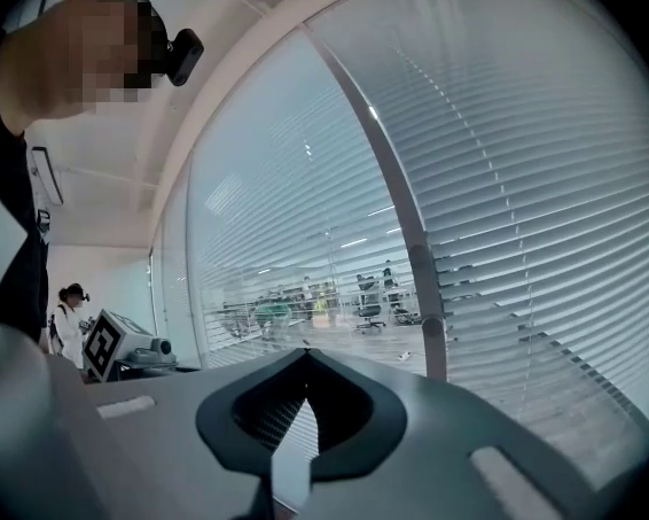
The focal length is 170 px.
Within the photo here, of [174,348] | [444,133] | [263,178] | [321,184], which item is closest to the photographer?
[444,133]

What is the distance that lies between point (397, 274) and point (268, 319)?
1.204 ft

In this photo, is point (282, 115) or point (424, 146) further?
point (282, 115)

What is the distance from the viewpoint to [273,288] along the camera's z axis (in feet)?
1.500

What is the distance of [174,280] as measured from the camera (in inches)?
41.27

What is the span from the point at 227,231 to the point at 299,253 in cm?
37.5

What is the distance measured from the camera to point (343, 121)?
34.9 cm

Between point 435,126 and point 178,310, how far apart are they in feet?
5.366

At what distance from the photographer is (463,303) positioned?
9.07 inches

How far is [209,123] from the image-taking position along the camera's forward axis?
0.868 metres

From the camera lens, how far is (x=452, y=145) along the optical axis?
0.788 ft

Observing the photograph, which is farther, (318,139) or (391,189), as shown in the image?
(318,139)

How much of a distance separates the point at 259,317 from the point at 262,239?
0.776 ft

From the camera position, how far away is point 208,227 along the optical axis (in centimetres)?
70.9

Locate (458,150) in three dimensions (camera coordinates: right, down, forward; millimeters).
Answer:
(234, -191, 236)

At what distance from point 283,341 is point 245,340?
197 mm

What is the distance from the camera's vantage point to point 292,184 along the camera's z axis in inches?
16.87

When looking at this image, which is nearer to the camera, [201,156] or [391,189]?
[391,189]

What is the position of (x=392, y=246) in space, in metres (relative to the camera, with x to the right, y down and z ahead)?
(0.120, -0.025, 0.297)

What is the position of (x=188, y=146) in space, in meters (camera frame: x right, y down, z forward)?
(-1.169, -1.017, 1.115)

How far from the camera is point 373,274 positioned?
0.318 metres

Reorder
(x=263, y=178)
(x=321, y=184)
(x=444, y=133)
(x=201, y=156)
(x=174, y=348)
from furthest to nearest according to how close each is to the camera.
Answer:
1. (x=174, y=348)
2. (x=201, y=156)
3. (x=263, y=178)
4. (x=321, y=184)
5. (x=444, y=133)

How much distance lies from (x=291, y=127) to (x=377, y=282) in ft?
1.610
